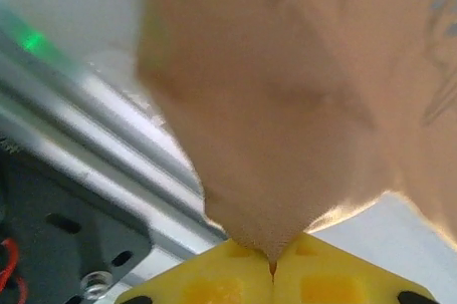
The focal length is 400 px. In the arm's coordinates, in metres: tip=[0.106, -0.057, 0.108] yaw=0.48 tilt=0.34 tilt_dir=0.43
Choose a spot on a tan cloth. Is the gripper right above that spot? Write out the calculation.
Tan cloth: pixel (330, 59)
Where the gripper would land: (200, 91)
Error right in the image ≈ 0.058 m
Error up in the image ≈ 0.010 m
Image right, in the arm's axes = (cos(yaw), sin(yaw)) = (cos(0.48), sin(0.48)) = (0.887, 0.462)
Image up, in the arm's axes = (-sin(yaw), cos(yaw)) = (-0.462, 0.887)
Move = error right * image right + error up * image up = 0.058 * (0.887, 0.462) + 0.010 * (-0.462, 0.887) = (0.047, 0.036) m
Target = tip + move = (0.106, -0.057) + (0.047, 0.036) = (0.153, -0.021) m
Length of the move = sqrt(0.047^2 + 0.036^2) = 0.059 m
Lined up (within 0.02 m)? 0.059 >= 0.02, so no
